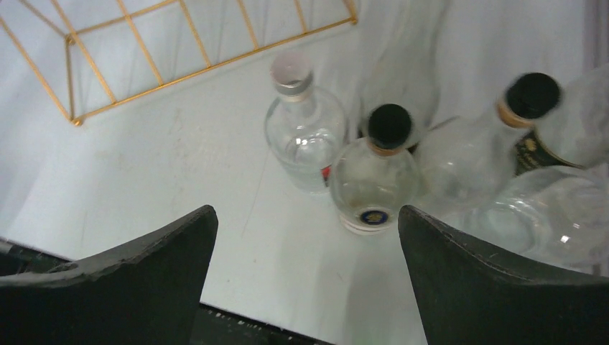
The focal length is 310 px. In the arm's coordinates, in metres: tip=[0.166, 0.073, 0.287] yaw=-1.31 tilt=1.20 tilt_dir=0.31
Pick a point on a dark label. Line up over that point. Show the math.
Dark label: pixel (536, 157)
Going straight down, the gripper lands at: (335, 249)
Offset right in the picture ≈ 0.225 m
Offset up in the picture ≈ 0.087 m
Picture right, in the arm's axes = (cos(yaw), sin(yaw)) = (cos(-1.31), sin(-1.31)) = (0.258, -0.966)
Picture up, in the arm's axes = (-sin(yaw), cos(yaw)) = (0.966, 0.258)
Move = offset right × picture right + offset up × picture up = 0.225 × (0.258, -0.966) + 0.087 × (0.966, 0.258) = (0.142, -0.195) m
New position = tip + move = (0.166, 0.073) + (0.142, -0.195) = (0.308, -0.122) m
Distance to move = √(0.142² + (-0.195)²) = 0.241 m
Lined up already (within 0.02 m)? 0.241 ≥ 0.02, so no
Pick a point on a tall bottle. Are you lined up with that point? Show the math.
Tall bottle: pixel (305, 122)
Going straight down, the gripper lands at: (335, 249)
Offset right in the picture ≈ -0.017 m
Offset up in the picture ≈ 0.110 m
Picture right, in the arm's axes = (cos(yaw), sin(yaw)) = (cos(-1.31), sin(-1.31)) = (0.258, -0.966)
Picture up, in the arm's axes = (-sin(yaw), cos(yaw)) = (0.966, 0.258)
Move = offset right × picture right + offset up × picture up = -0.017 × (0.258, -0.966) + 0.110 × (0.966, 0.258) = (0.102, 0.045) m
New position = tip + move = (0.166, 0.073) + (0.102, 0.045) = (0.268, 0.118) m
Distance to move = √(0.102² + 0.045²) = 0.111 m
Lined up (within 0.02 m)? 0.111 ≥ 0.02, so no
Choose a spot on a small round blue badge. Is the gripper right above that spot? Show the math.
Small round blue badge: pixel (373, 217)
Going straight down, the gripper lands at: (335, 249)
Offset right in the picture ≈ 0.043 m
Offset up in the picture ≈ 0.020 m
Picture right, in the arm's axes = (cos(yaw), sin(yaw)) = (cos(-1.31), sin(-1.31)) = (0.258, -0.966)
Picture up, in the arm's axes = (-sin(yaw), cos(yaw)) = (0.966, 0.258)
Move = offset right × picture right + offset up × picture up = 0.043 × (0.258, -0.966) + 0.020 × (0.966, 0.258) = (0.030, -0.036) m
New position = tip + move = (0.166, 0.073) + (0.030, -0.036) = (0.196, 0.037) m
Distance to move = √(0.030² + (-0.036)²) = 0.047 m
Lined up (within 0.02 m)? 0.047 ≥ 0.02, so no
